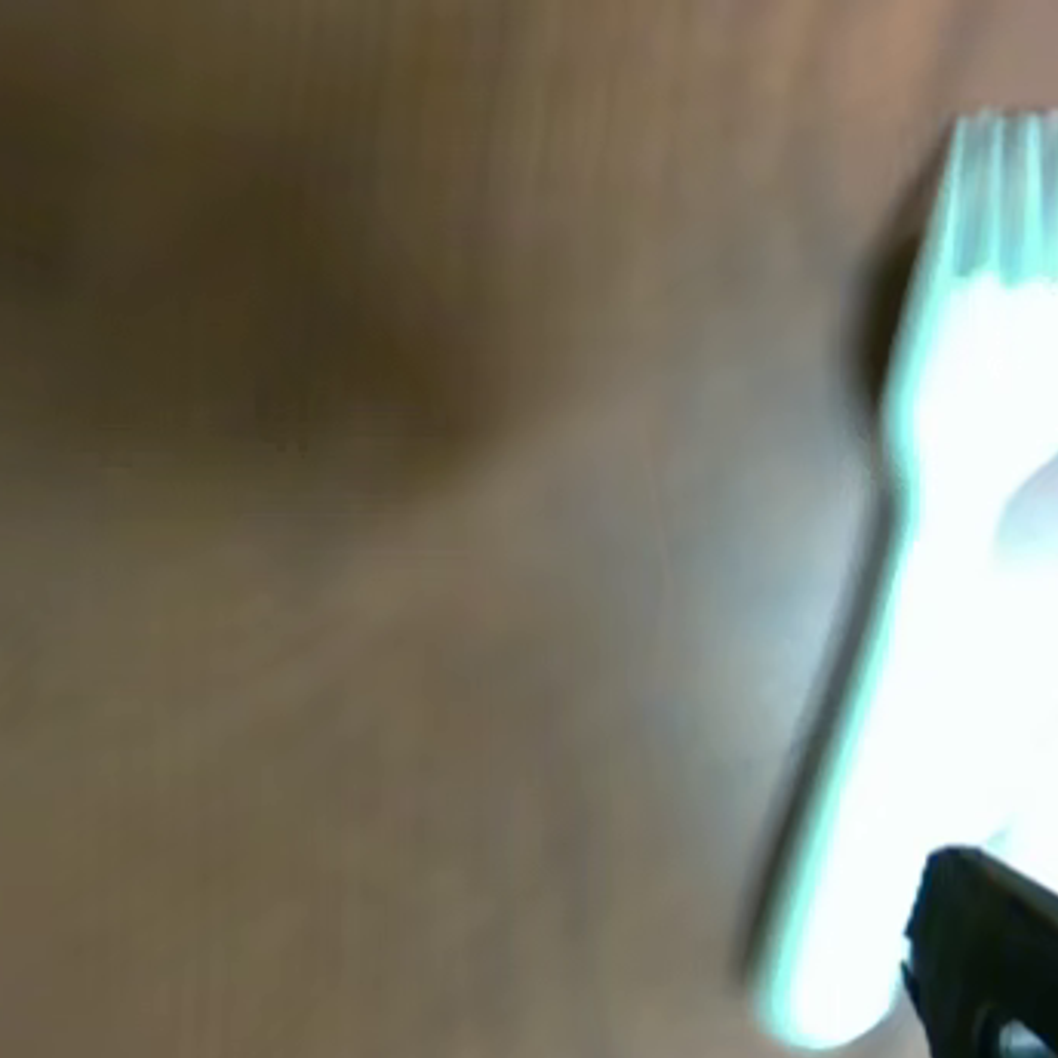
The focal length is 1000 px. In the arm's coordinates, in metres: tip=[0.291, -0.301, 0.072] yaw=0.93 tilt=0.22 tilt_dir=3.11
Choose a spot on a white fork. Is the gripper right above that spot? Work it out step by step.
White fork: at (1004, 333)
Spot straight below the gripper: (500, 638)
Offset right in the picture ≈ 0.071 m
Offset up in the picture ≈ 0.053 m
Picture right, in the arm's axes = (cos(yaw), sin(yaw)) = (cos(0.93), sin(0.93)) = (0.598, 0.802)
Picture up, in the arm's axes = (-sin(yaw), cos(yaw)) = (-0.802, 0.598)
Move = offset right × picture right + offset up × picture up = 0.071 × (0.598, 0.802) + 0.053 × (-0.802, 0.598) = (0.000, 0.089) m
Goal = tip + move = (0.291, -0.301) + (0.000, 0.089) = (0.291, -0.212) m
Distance to move = √(0.000² + 0.089²) = 0.089 m
Lined up (within 0.02 m)? 0.089 ≥ 0.02, so no
